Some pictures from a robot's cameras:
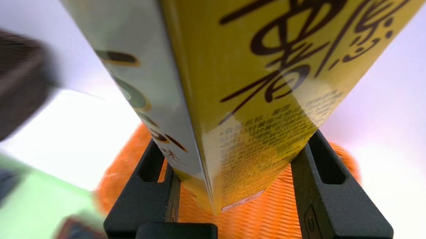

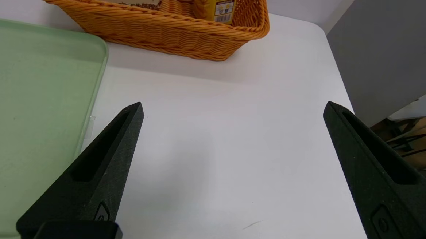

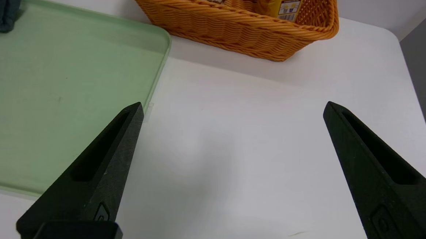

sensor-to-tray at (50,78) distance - 30.3 centimetres
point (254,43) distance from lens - 34.6 centimetres
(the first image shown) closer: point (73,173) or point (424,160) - point (424,160)
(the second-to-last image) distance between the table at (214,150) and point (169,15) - 17.8 centimetres
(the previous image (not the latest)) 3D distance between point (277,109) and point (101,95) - 25.3 centimetres
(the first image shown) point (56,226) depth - 30.8 centimetres
